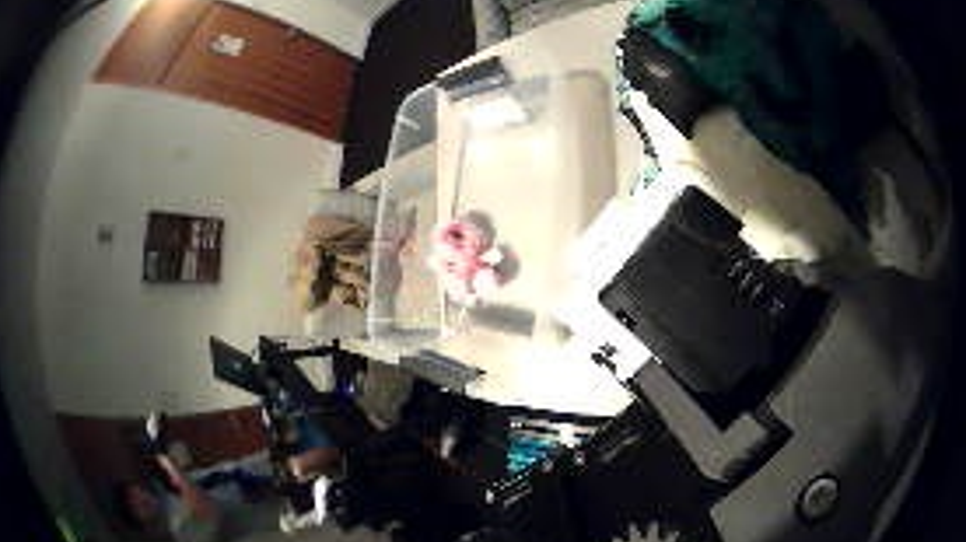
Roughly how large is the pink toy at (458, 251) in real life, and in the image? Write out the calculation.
True size ≈ 13.7 cm
Endpoints: (441, 224), (485, 291)
Size in the image = √((485 - 441)² + (291 - 224)²) = 80 px
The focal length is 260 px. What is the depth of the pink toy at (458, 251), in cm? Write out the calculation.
Depth = focal length · true size / size in the image = 260 · 13.7 / 80 = 44.5 cm
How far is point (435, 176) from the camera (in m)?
0.504
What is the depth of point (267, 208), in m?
2.033
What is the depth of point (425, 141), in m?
0.467
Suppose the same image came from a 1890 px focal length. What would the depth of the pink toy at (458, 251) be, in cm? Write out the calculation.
Depth = focal length · true size / size in the image = 1890 · 13.7 / 80 = 323.7 cm
